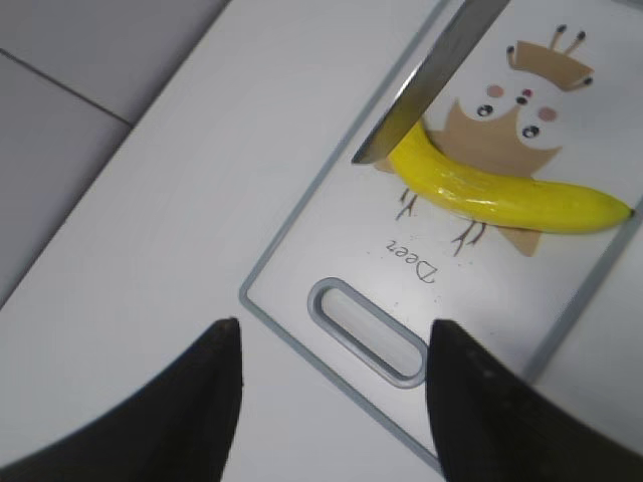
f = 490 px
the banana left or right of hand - Right.
